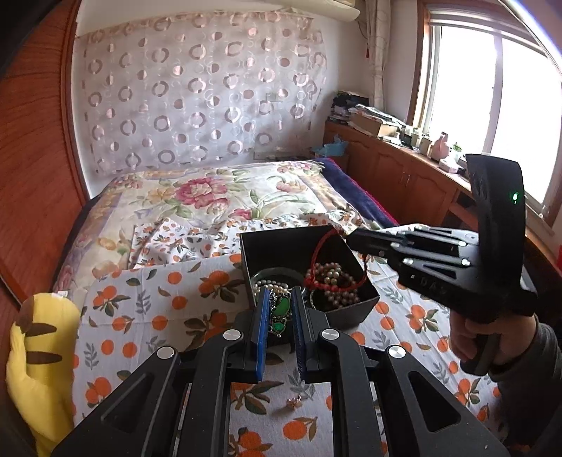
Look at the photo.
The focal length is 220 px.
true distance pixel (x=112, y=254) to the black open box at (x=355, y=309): 74.3 cm.
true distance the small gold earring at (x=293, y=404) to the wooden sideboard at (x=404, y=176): 156.3 cm.
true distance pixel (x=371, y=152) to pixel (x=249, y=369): 183.0 cm.
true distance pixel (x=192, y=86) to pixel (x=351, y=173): 161.3 cm.
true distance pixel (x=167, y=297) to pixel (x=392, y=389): 26.3 cm.
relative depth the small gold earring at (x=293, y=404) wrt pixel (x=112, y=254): -40.9 cm.
